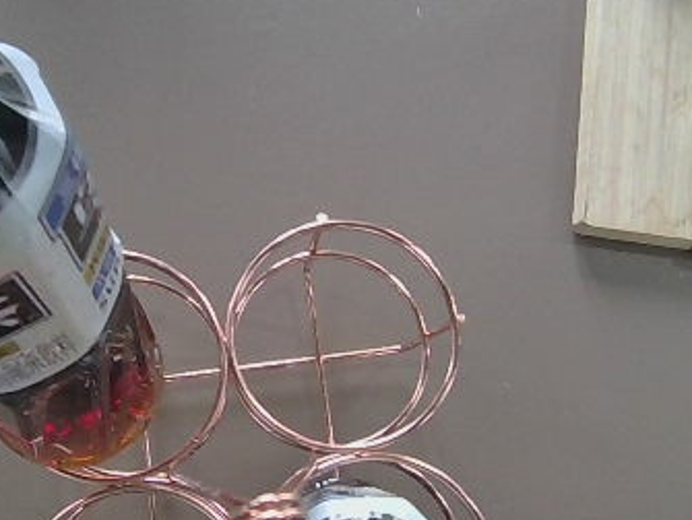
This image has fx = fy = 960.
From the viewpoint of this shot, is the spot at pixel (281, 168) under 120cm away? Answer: Yes
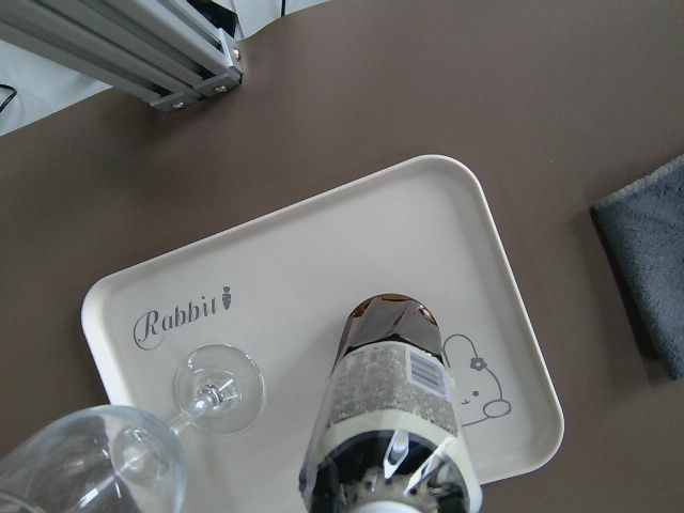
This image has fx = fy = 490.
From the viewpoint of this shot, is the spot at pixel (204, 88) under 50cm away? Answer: Yes
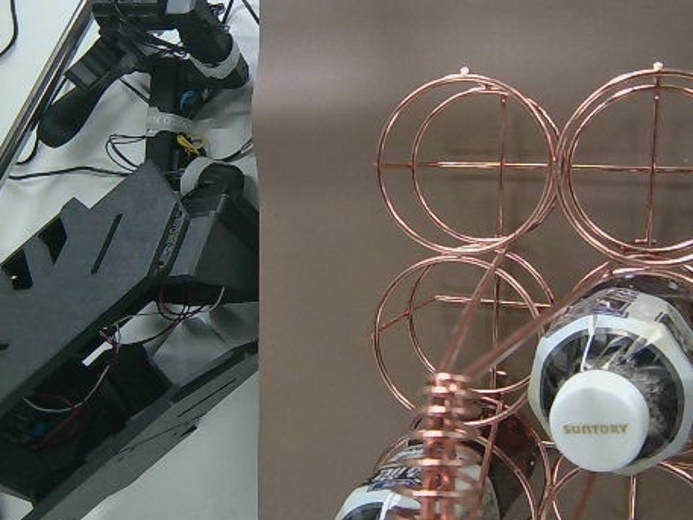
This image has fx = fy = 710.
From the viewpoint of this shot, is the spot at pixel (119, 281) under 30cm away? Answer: No
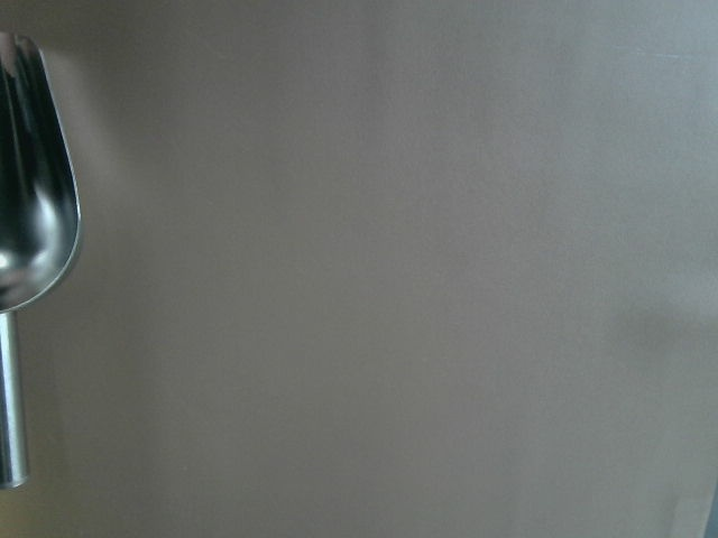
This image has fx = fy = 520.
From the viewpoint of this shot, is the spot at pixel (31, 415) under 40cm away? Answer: Yes
